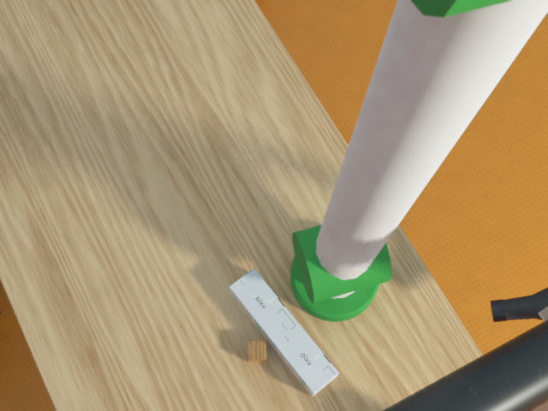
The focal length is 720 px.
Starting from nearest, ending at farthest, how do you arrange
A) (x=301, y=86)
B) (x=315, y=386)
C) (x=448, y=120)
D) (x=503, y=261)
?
(x=448, y=120) → (x=315, y=386) → (x=301, y=86) → (x=503, y=261)

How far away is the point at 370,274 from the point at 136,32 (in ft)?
1.995

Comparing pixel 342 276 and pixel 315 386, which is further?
pixel 315 386

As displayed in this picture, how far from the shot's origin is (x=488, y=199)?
6.624 feet

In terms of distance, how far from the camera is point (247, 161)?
1.157 m

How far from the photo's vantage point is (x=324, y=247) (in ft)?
2.853

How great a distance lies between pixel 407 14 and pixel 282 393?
0.733 meters

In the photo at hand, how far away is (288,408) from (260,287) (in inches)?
6.89

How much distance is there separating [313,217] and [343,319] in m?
0.169

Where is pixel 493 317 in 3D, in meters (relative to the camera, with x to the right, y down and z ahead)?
(0.298, 0.151, 0.979)

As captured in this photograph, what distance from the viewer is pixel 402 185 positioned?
1.922 feet

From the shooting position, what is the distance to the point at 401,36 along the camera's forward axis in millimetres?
416

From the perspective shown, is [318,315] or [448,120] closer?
[448,120]

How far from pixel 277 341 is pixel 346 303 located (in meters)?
0.113

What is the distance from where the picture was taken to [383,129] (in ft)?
1.678

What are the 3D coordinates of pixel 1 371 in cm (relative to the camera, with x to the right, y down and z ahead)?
(-69.2, 42.0, 183.2)

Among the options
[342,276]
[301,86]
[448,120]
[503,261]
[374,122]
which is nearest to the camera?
[448,120]

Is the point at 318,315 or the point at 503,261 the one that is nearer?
the point at 318,315

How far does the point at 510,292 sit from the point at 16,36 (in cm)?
137.4

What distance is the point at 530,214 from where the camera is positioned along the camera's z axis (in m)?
2.005

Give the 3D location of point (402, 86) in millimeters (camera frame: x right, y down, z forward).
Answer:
(79, -74, 448)

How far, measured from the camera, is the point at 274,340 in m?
1.016

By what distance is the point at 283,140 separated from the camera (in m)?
1.171
